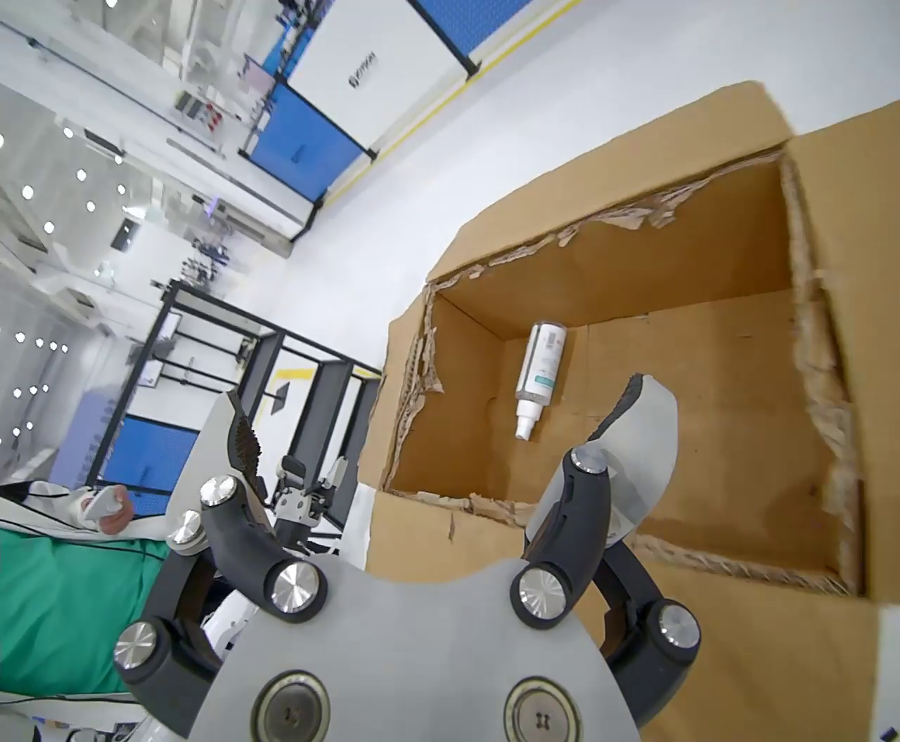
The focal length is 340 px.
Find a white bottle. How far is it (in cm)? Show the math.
Pixel: (536, 385)
Opposite edges: (521, 439), (552, 322)
Size in the image = sqrt((552 - 521)^2 + (439 - 322)^2) = 121 px
Physical size ≈ 14.0 cm
Depth = focal length * physical size / size in the image = 340 * 14.0 / 121 = 39.3 cm
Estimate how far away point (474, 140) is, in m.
2.12
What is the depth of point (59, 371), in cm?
435.0
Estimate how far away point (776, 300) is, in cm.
26.3
